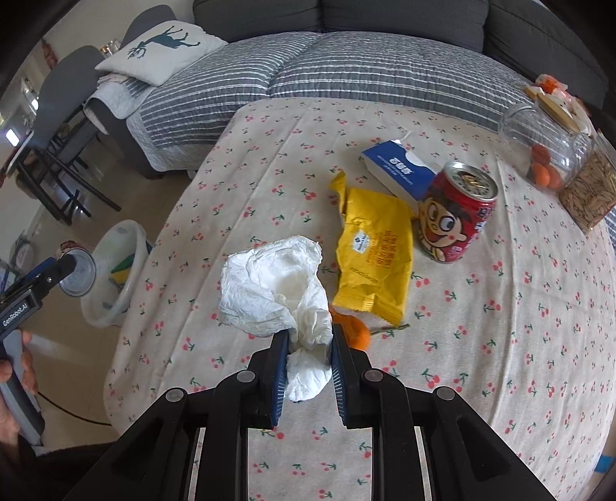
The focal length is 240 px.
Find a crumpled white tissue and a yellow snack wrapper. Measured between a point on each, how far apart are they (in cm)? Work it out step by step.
Crumpled white tissue: at (273, 281), depth ≈ 11.7 cm
Yellow snack wrapper: at (371, 254), depth ≈ 20.1 cm
Gap in the image plane ≈ 7.4 cm
Depth gap = 20.1 - 11.7 = 8.4 cm
Distance = √(gap in the image plane² + depth gap²) = √(7.4² + 8.4²) = 11.2 cm
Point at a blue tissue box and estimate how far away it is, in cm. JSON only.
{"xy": [400, 170], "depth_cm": 22.2}
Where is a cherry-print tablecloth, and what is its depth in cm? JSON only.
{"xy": [500, 347], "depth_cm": 15.3}
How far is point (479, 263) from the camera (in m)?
0.191
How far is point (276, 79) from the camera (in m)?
0.362
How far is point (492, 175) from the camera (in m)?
0.226
